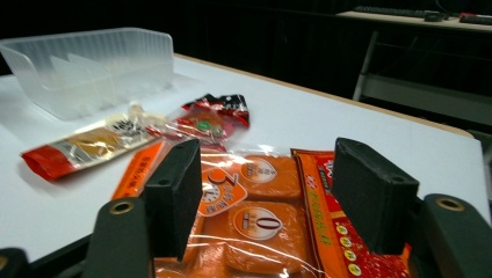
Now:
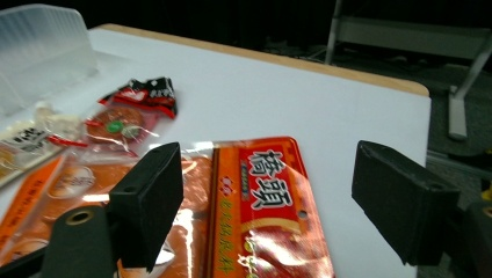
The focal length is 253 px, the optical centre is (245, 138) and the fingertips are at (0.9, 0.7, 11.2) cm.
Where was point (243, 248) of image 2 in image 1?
[336, 230]
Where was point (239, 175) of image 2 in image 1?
[319, 176]
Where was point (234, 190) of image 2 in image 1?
[318, 186]
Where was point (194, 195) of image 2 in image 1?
[283, 185]
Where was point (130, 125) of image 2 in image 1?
[216, 126]
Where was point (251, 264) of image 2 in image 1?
[345, 243]
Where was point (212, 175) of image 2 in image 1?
[299, 172]
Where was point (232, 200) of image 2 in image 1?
[318, 193]
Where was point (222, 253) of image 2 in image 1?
[319, 230]
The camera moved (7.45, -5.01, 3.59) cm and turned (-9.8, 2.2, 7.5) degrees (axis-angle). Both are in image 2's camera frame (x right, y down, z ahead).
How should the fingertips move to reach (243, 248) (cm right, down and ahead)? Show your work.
Match in image 1: (336, 230)
Lens distortion: small
With the camera's turn undone = (336, 230) rotated by (9.8, -2.2, -7.5) degrees = (330, 172)
Disparity in x = 330 − 243 = 87 px
Pixels from centre = 330 − 245 = 85 px
Depth = (focal length × move right − pixels from centre × move ahead) / disparity = (253 × 7.45 − 85 × 3.59) / 87 = (1884.85 − 305.15) / 87 = 1579.7 / 87 = 18.2 cm
Right of the camera = (x − centre x) × depth / focal length = (243 − 245) × 18.2 / 253 = -0.1 cm
Down from the camera = (y − centre y) × depth / focal length = (248 − 138) × 18.2 / 253 = 7.9 cm
From the fingertips = (right, down, depth) − fingertips = (-0.1, 7.9, 18.2) − (0.9, 0.7, 11.2) = (-1.0, 7.2, 7.0) cm
Between the fingers? no
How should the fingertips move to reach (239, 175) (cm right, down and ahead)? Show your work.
Match in image 1: (319, 176)
Lens distortion: small
With the camera's turn undone = (319, 176) rotated by (9.8, -2.2, -7.5) degrees = (309, 123)
Disparity in x = 309 − 239 = 70 px
Pixels from centre = 309 − 245 = 64 px
Depth = (focal length × move right − pixels from centre × move ahead) / disparity = (253 × 7.45 − 64 × 3.59) / 70 = (1884.85 − 229.76) / 70 = 1655.09 / 70 = 23.6 cm
Right of the camera = (x − centre x) × depth / focal length = (239 − 245) × 23.6 / 253 = -0.6 cm
Down from the camera = (y − centre y) × depth / focal length = (175 − 138) × 23.6 / 253 = 3.5 cm
From the fingertips = (right, down, depth) − fingertips = (-0.6, 3.5, 23.6) − (0.9, 0.7, 11.2) = (-1.5, 2.8, 12.4) cm
Between the fingers? no
